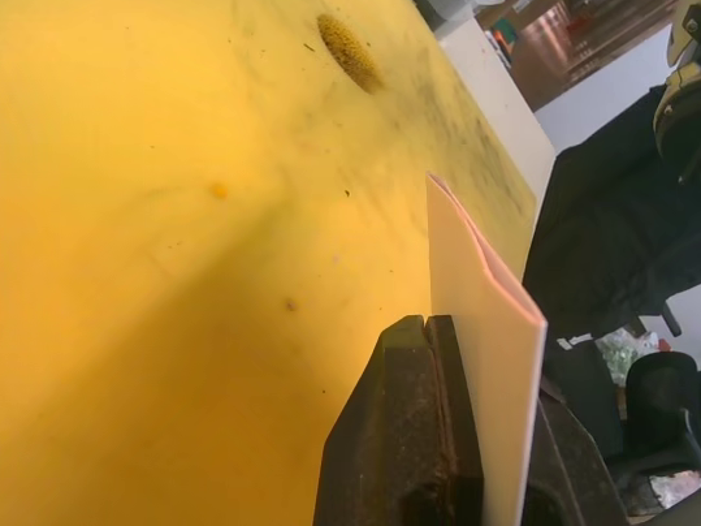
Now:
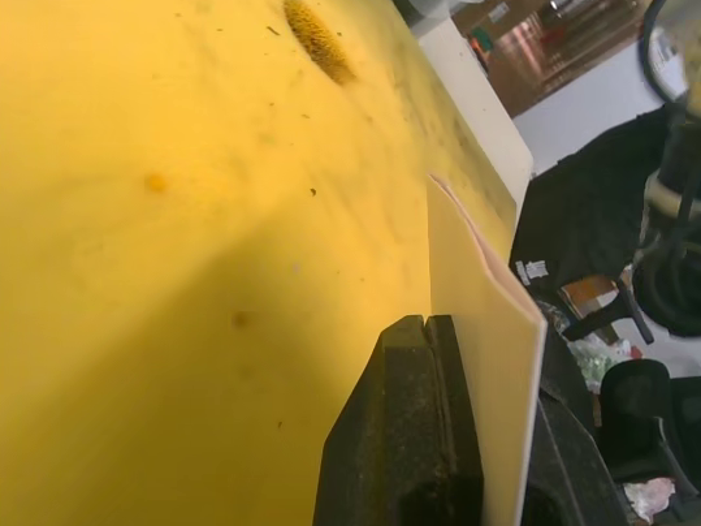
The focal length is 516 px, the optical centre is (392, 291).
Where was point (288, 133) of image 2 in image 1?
[324, 141]
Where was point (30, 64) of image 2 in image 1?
[119, 95]
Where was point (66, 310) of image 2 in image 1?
[157, 296]
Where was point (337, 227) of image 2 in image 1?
[368, 224]
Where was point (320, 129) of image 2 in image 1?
[352, 135]
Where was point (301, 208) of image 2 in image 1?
[336, 209]
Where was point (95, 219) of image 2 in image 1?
[174, 222]
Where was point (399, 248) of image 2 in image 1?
[424, 242]
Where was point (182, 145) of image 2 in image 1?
[237, 156]
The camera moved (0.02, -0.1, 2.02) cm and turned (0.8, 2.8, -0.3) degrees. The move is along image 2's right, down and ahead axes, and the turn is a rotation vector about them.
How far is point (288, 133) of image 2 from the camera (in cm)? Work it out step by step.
In image 1: (324, 141)
Lens distortion: small
Corrected for the turn = (324, 141) rotated by (-0.8, -2.8, 0.3) degrees = (299, 147)
Disparity in y = 147 - 133 = 14 px
Pixels from centre = 147 - 291 = -144 px
Depth = (focal length * move down - pixels from centre * move ahead) / disparity = (516 * (-0.1) - (-144) * 2.02) / 14 = (-51.6 - (-290.88)) / 14 = 239.28 / 14 = 17.1 cm
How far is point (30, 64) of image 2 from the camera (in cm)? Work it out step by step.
In image 1: (119, 95)
Lens distortion: small
Corrected for the turn = (119, 95) rotated by (-0.8, -2.8, 0.3) degrees = (88, 96)
Disparity in x = 88 - 30 = 58 px
Pixels from centre = 88 - 392 = -304 px
Depth = (focal length * move right - pixels from centre * move ahead) / disparity = (516 * 0.02 - (-304) * 2.02) / 58 = (10.32 - (-614.08)) / 58 = 624.4 / 58 = 10.8 cm
